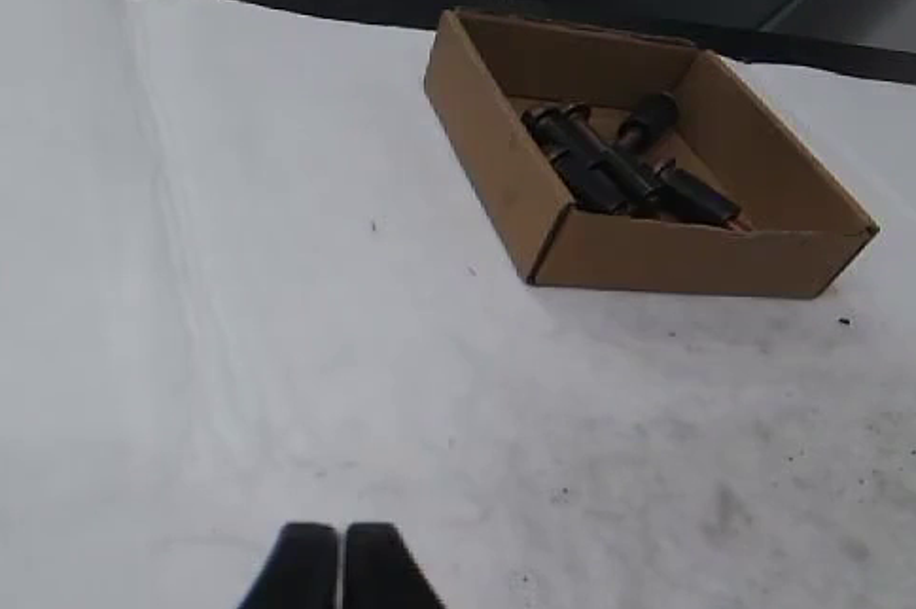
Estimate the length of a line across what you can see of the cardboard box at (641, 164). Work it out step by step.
True size: about 17.3 cm
Edge pixels: (450, 141), (843, 190)
Size in the image = sqrt((843 - 450)^2 + (190 - 141)^2) = 396 px
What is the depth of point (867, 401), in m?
0.375
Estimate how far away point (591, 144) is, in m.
0.440
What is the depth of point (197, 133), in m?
0.391
